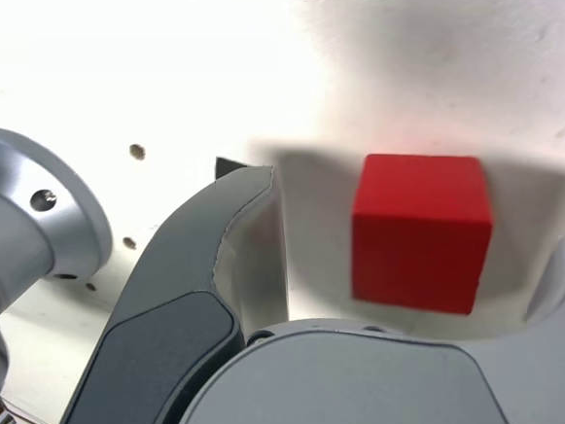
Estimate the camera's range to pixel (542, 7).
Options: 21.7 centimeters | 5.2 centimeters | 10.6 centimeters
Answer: 10.6 centimeters
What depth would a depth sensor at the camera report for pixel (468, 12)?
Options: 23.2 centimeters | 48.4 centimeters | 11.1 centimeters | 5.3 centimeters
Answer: 11.1 centimeters
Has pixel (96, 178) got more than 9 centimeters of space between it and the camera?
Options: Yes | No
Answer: Yes
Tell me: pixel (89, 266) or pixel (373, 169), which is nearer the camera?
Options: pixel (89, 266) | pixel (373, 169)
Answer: pixel (373, 169)
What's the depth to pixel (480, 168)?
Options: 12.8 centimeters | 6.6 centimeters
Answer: 12.8 centimeters
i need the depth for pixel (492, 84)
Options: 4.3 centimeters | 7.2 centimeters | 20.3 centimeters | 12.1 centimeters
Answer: 12.1 centimeters
